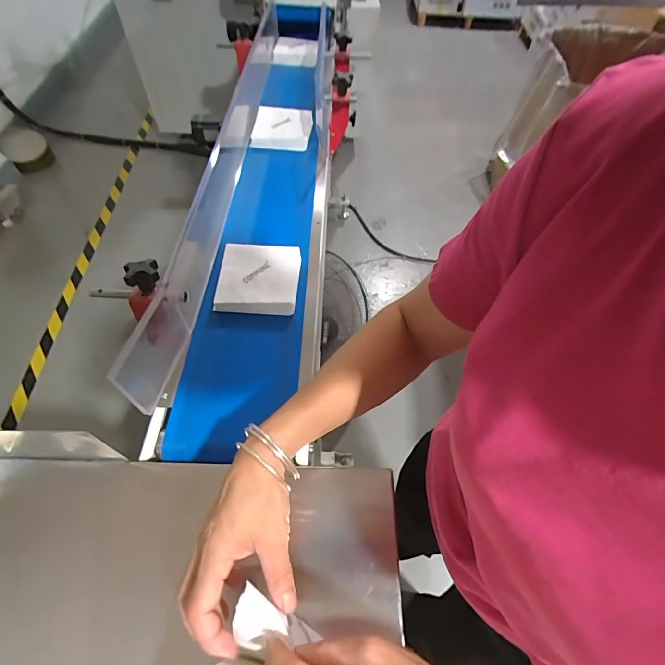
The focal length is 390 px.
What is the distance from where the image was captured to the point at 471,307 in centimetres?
31.0

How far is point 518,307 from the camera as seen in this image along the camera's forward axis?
21.9cm

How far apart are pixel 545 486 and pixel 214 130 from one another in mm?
1122

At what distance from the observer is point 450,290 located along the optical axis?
0.319m

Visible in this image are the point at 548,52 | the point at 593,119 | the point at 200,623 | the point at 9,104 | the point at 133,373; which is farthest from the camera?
the point at 9,104

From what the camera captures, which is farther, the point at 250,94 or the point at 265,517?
the point at 250,94

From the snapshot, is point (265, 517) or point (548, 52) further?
point (548, 52)

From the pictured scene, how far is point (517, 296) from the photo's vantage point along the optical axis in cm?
22.1

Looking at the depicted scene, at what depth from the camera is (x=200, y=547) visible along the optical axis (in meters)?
0.304

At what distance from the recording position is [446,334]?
1.293 ft

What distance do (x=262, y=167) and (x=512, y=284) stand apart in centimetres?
68.3

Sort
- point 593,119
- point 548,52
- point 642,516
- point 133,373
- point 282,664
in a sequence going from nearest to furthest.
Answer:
point 642,516 → point 593,119 → point 282,664 → point 133,373 → point 548,52

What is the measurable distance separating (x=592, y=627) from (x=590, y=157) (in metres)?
0.228

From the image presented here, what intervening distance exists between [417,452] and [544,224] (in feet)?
1.597

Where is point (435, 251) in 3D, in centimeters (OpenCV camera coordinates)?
(51.6, -40.7, 193.6)

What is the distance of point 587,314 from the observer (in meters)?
0.188

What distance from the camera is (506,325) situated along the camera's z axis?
224 millimetres

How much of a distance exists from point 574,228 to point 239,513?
29.1 centimetres

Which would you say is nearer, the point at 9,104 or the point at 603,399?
the point at 603,399

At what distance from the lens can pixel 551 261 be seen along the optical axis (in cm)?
20.4

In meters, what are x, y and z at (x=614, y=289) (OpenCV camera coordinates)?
(0.131, -0.020, 0.179)

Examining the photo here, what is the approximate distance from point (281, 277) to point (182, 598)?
0.414 metres

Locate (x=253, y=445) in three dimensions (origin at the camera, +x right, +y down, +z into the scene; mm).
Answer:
(-66, 96, 325)
